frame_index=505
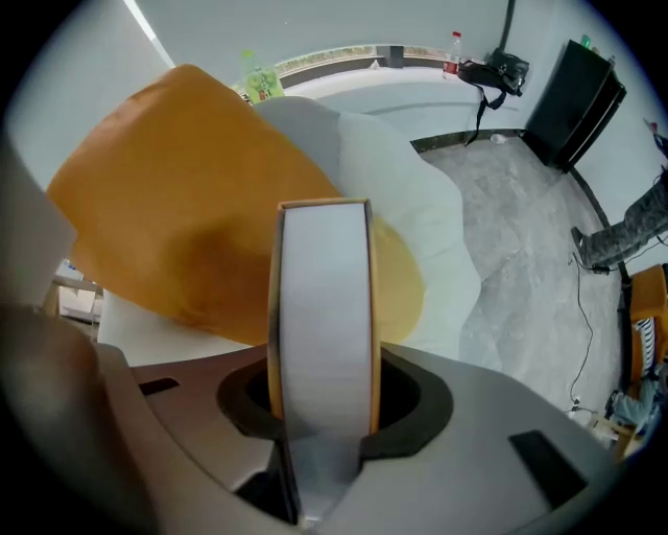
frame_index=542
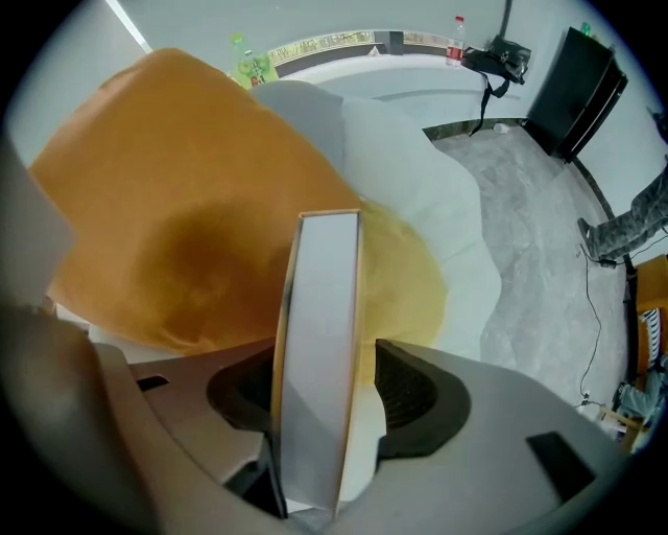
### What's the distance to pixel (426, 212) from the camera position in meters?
Approximately 0.286 m

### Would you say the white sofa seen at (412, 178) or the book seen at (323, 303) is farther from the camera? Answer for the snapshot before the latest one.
The white sofa

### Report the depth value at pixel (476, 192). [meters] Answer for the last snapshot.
Approximately 0.274 m

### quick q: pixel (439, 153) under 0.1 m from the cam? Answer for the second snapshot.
No

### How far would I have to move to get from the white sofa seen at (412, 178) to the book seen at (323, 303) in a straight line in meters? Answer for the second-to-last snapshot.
Approximately 0.389 m

